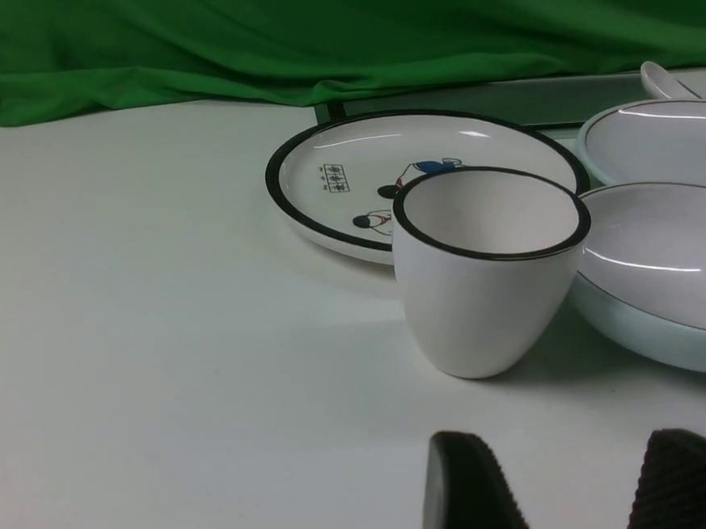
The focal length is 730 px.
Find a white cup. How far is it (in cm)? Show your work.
Position in the image: (491, 229)
Opposite edges: (491, 167), (491, 375)
Apparent size = 375 - 167 = 208 px
Actual size ~ 9.0 cm
Distance from the camera = focal length * actual size / apparent size = 730 * 9.0 / 208 = 31.6 cm
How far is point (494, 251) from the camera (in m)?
0.331
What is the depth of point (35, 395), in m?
0.325
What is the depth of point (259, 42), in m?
0.594
